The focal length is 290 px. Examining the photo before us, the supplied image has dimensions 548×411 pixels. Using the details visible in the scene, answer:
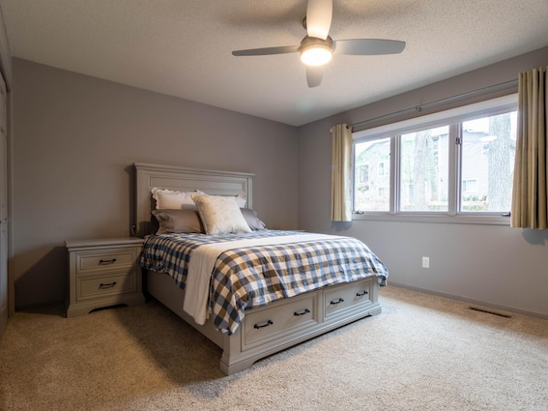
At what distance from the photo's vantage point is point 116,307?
280cm

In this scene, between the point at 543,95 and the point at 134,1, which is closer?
the point at 134,1

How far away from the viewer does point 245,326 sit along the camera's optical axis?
5.84 ft

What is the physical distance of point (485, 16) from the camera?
208 cm

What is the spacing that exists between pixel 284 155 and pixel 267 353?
11.1 feet

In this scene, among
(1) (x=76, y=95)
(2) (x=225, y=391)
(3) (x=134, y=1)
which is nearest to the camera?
(2) (x=225, y=391)

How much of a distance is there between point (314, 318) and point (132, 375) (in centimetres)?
124

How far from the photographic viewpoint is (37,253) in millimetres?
2761

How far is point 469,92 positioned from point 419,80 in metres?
0.49

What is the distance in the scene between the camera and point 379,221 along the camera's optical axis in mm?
3767

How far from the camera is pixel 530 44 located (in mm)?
2446

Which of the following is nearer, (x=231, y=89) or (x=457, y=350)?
(x=457, y=350)

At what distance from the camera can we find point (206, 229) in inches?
115

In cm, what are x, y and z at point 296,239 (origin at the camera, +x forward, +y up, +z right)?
(242, -28, 19)

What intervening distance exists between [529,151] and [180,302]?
3.20 metres

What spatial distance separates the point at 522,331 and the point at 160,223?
3.30 metres

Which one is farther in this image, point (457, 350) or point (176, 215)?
point (176, 215)

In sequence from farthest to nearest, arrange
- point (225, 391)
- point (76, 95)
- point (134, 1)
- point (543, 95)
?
point (76, 95)
point (543, 95)
point (134, 1)
point (225, 391)

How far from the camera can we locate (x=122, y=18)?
6.94 feet

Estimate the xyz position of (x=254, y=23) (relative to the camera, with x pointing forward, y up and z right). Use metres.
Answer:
(2.16, 1.36, -0.15)

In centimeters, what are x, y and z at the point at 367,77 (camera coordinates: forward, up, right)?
(306, 135, 99)

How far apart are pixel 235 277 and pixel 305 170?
10.9 feet

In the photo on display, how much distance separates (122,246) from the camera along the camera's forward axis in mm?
2777
